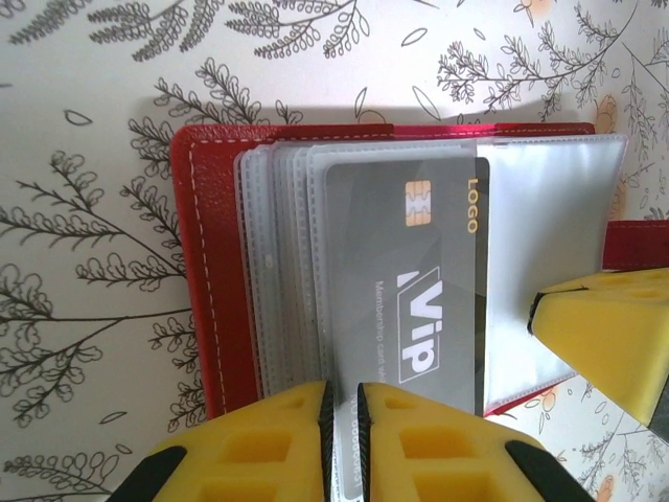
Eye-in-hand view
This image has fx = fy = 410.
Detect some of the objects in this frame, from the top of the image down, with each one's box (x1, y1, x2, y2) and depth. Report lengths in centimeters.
- red leather card holder: [171, 123, 669, 418]; 8.3 cm
- grey VIP card: [324, 158, 489, 500]; 9.8 cm
- red leather card holder: [603, 220, 669, 270]; 16.3 cm

